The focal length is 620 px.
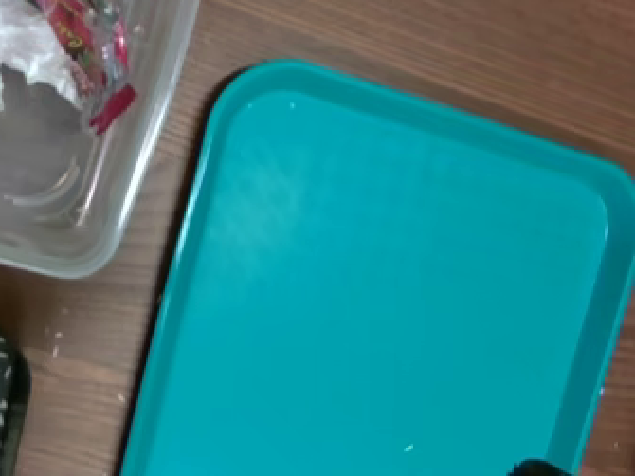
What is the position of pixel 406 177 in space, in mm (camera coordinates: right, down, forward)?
(52, -37, 393)

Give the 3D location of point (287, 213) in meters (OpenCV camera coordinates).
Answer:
(-0.019, -0.014, 0.365)

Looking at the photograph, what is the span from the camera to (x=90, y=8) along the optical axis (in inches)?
9.57

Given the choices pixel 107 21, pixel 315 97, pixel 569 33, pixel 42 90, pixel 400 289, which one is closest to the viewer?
pixel 107 21

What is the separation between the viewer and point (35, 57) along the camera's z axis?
0.281 meters

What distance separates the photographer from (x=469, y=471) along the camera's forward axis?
0.426m

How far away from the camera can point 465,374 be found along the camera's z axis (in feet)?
1.376

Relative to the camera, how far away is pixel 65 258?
311mm

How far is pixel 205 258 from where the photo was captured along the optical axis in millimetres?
348

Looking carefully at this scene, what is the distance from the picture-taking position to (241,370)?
1.180 feet

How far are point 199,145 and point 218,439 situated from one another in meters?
0.172

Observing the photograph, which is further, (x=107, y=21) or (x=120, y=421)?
(x=120, y=421)

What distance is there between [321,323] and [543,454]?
19.3 cm

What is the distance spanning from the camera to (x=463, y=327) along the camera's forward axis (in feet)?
1.367

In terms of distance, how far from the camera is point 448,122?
39.3 centimetres

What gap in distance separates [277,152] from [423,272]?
12.1cm

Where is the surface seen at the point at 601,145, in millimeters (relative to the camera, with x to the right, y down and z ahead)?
(187, -61, 450)

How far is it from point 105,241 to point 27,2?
0.392ft

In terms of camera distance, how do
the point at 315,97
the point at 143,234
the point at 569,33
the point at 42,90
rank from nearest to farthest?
the point at 42,90, the point at 143,234, the point at 315,97, the point at 569,33

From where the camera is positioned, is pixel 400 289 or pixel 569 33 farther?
pixel 569 33

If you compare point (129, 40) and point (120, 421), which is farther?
point (120, 421)

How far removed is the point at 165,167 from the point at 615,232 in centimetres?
30.4

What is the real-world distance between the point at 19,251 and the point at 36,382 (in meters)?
0.075
